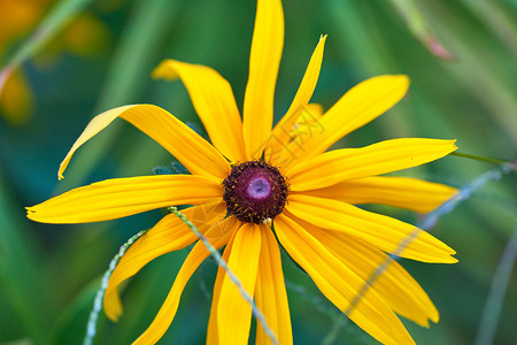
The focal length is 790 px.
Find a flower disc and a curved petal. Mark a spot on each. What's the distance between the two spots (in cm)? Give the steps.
Flower disc: at (255, 192), depth ≈ 18.4 cm
Curved petal: at (123, 198), depth ≈ 17.5 cm
Offset across the image ≈ 2.9 cm
Depth offset = 18.4 − 17.5 = 0.9 cm
Total distance = √(offset across the image² + depth offset²) = √(2.9² + 0.9²) = 3.0 cm
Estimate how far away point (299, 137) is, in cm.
19.5
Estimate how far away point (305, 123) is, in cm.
19.3
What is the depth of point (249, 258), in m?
0.178
